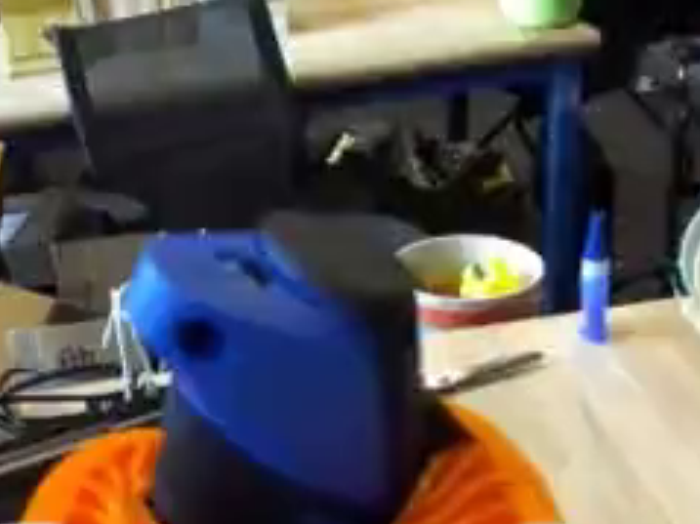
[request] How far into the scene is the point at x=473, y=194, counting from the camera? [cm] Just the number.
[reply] 255.9
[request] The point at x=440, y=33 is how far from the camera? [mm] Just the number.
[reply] 2078
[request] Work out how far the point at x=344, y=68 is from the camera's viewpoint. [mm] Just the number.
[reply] 1941
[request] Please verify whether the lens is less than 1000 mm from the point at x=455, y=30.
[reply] Nope.
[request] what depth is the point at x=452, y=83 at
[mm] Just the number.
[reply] 1976
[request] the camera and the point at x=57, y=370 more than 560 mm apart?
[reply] Yep.
